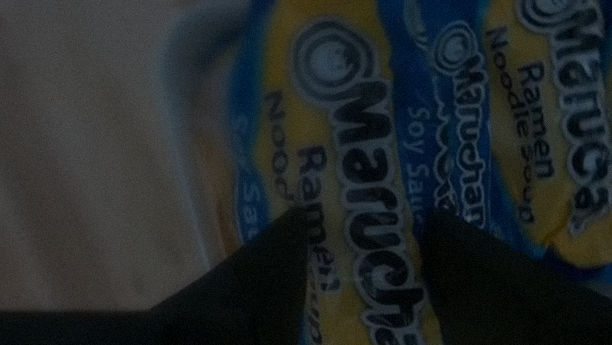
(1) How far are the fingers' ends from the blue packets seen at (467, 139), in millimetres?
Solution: 35 mm
